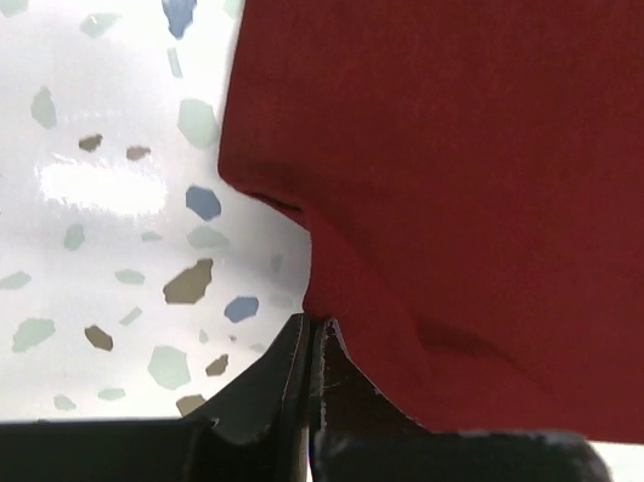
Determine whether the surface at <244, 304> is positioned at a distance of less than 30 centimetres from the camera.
Yes.
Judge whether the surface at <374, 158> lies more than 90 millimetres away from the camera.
Yes.
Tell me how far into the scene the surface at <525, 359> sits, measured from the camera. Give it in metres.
0.253 metres.
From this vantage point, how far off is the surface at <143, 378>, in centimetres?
21.7 centimetres.
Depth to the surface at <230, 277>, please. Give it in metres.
0.208 metres.
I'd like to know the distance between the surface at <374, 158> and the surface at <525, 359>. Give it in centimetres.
14.4 centimetres.
